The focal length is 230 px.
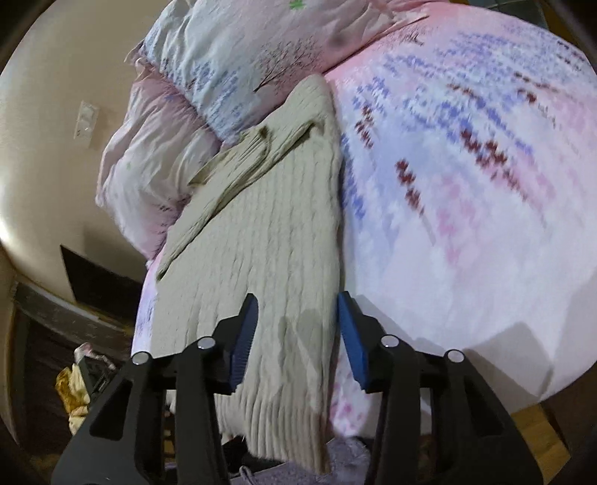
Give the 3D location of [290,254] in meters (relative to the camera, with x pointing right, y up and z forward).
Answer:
(-0.005, -0.008, 0.164)

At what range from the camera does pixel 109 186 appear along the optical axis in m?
0.481

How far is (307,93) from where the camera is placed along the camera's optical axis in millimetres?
257

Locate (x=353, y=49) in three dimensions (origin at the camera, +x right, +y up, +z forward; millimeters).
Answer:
(88, 308, 260)

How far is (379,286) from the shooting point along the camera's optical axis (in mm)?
113

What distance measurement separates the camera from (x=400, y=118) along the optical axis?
0.476 feet

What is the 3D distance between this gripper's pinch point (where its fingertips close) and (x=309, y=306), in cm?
0.7

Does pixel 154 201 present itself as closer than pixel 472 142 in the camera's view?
No

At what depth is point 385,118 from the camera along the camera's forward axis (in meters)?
0.157

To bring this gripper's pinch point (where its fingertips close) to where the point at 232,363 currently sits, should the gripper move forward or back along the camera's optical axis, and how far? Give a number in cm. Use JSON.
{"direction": "back", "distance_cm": 5.8}

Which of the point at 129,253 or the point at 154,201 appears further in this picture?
the point at 129,253

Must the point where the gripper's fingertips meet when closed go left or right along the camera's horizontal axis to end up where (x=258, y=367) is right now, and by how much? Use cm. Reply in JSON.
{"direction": "left", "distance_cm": 2.8}

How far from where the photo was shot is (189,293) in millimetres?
282

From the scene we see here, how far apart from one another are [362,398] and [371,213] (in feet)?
0.344

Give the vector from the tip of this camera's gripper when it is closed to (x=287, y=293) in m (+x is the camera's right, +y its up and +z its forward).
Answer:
(-0.008, 0.003, 0.021)

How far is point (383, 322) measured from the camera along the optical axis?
102 millimetres

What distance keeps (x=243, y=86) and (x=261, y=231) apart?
0.948 feet

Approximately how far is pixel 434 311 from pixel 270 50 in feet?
1.292

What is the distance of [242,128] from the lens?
0.391 metres

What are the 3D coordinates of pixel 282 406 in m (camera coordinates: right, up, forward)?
(-0.009, -0.098, 0.112)

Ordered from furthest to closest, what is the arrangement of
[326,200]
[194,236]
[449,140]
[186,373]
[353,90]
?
[194,236] → [353,90] → [326,200] → [449,140] → [186,373]

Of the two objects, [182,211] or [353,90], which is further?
[182,211]

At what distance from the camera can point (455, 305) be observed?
8.0cm

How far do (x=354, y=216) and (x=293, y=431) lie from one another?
138 mm

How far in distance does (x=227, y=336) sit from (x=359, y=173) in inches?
5.28

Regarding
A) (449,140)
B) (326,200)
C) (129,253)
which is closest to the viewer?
(449,140)

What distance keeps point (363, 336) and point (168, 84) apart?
0.583 m
